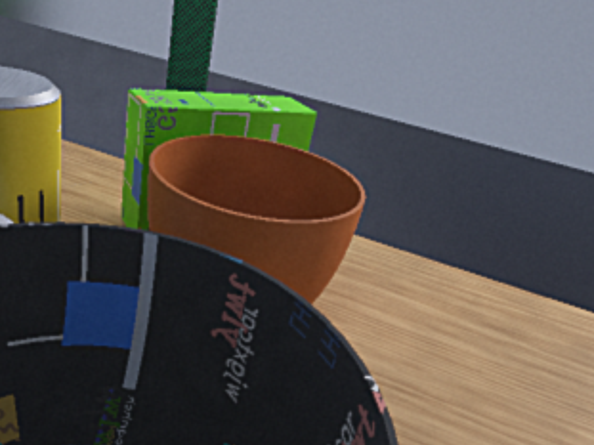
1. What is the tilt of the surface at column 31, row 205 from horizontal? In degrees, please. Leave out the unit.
90
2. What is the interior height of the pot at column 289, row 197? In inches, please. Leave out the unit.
3.2
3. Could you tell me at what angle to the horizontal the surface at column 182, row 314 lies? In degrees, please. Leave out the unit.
84
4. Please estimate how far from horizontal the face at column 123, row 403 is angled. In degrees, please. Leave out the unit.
66
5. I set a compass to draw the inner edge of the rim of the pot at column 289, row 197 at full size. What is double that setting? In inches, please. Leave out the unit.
4.8
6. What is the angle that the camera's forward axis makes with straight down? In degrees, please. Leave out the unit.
65
